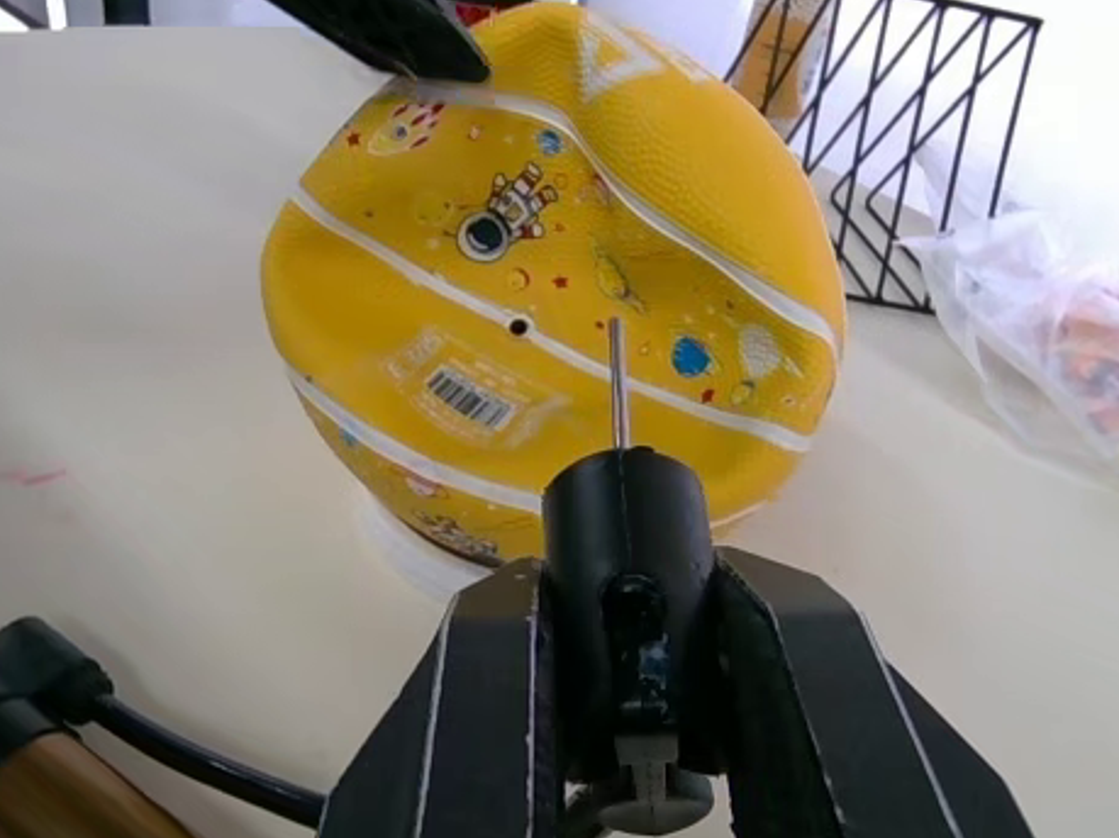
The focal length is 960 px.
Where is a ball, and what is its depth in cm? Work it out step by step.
Position in the image: (535, 288)
Endpoints: (341, 462), (785, 144)
Apparent size = sqrt((785 - 341)^2 + (462 - 144)^2) = 546 px
Physical size: about 15.1 cm
Depth = focal length * physical size / apparent size = 960 * 15.1 / 546 = 26.5 cm
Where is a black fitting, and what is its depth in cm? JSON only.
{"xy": [622, 583], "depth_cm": 8.9}
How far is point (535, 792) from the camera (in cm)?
6.4
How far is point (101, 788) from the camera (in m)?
0.202
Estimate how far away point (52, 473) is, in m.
0.312
